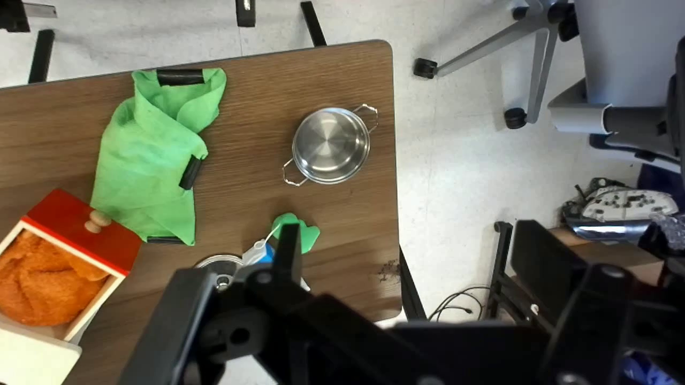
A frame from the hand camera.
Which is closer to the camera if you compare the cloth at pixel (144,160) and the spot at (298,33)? the cloth at pixel (144,160)
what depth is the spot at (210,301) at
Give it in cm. 10.5 centimetres
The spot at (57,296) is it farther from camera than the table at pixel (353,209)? no
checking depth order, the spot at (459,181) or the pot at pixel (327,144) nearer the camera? the pot at pixel (327,144)
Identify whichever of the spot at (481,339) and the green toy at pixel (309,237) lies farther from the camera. the green toy at pixel (309,237)
